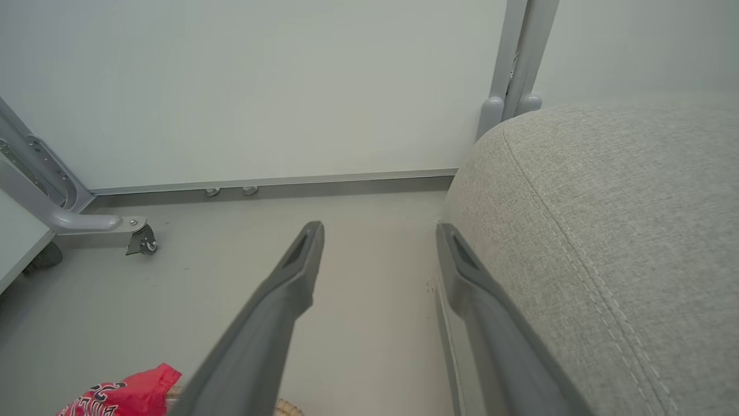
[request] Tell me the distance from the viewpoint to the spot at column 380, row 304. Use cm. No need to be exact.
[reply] 46
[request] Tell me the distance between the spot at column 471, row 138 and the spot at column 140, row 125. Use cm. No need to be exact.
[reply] 64
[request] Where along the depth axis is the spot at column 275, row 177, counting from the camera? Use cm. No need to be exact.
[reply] 62
